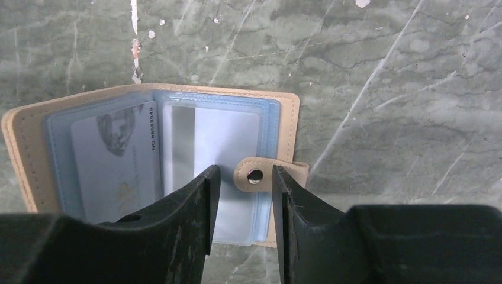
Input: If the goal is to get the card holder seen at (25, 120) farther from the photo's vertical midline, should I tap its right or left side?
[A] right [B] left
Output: A
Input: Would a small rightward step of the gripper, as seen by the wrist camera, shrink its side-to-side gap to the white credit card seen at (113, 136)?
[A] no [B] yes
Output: A
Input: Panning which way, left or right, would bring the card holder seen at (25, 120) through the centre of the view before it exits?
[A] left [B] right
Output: A
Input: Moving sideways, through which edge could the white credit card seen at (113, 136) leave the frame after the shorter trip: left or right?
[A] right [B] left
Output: B
